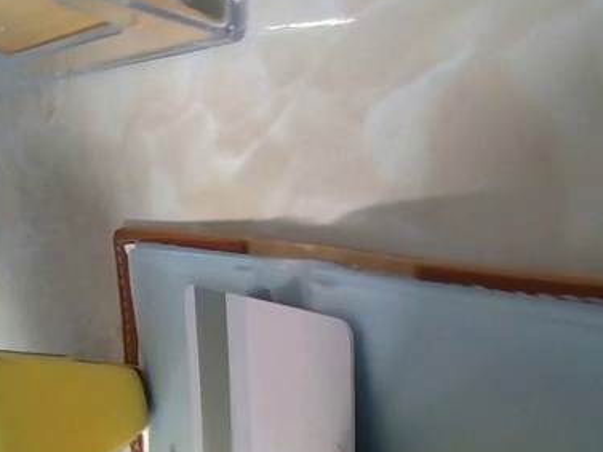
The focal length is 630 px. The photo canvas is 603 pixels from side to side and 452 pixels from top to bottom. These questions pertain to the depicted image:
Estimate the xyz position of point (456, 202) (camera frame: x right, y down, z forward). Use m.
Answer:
(0.022, -0.003, 0.088)

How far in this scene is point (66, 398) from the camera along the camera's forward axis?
0.136m

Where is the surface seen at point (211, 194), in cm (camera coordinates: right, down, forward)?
(-1.8, -0.6, 13.4)

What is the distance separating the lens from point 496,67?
8.1 centimetres

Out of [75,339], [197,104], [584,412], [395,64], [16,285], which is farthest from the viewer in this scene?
[16,285]

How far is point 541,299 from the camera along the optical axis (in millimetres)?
76

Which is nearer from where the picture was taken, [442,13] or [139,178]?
[442,13]

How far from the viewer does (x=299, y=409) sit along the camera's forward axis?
0.350 feet

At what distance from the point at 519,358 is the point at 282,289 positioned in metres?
0.047

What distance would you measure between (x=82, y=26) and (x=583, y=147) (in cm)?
10.7

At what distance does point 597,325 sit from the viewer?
6.9 cm

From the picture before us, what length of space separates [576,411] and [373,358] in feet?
0.106

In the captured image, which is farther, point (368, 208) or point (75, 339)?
point (75, 339)

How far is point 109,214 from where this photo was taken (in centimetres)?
17.1

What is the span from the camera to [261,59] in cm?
11.6

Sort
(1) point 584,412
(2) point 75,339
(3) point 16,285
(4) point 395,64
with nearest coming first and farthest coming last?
1. (1) point 584,412
2. (4) point 395,64
3. (2) point 75,339
4. (3) point 16,285

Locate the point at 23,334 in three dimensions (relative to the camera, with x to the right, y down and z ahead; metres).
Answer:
(-0.104, 0.041, 0.240)

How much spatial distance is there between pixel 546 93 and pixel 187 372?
0.095 m

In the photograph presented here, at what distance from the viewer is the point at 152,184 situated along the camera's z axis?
151 mm

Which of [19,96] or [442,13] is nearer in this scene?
[442,13]

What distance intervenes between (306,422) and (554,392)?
0.153ft

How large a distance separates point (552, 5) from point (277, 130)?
5.4cm

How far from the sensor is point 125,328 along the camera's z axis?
167 millimetres
